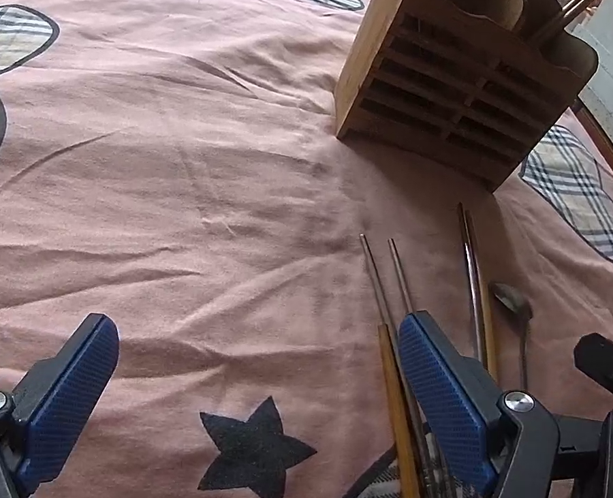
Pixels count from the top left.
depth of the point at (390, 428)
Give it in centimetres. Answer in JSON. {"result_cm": 17.1}
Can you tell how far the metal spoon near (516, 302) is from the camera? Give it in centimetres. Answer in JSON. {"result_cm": 24.4}
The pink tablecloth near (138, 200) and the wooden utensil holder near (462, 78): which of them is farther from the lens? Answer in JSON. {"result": "wooden utensil holder"}
